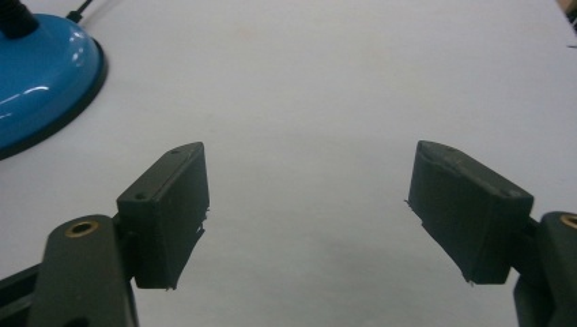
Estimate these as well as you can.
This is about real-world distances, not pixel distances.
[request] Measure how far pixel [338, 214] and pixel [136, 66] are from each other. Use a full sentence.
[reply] Pixel [338, 214] and pixel [136, 66] are 19.2 cm apart.
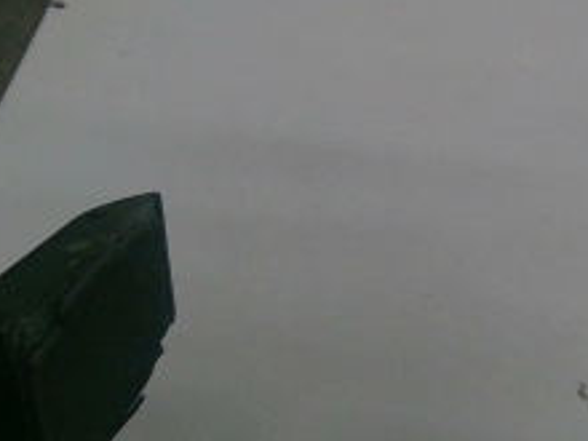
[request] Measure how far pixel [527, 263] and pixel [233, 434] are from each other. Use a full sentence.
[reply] Pixel [527, 263] and pixel [233, 434] are 8.6 cm apart.
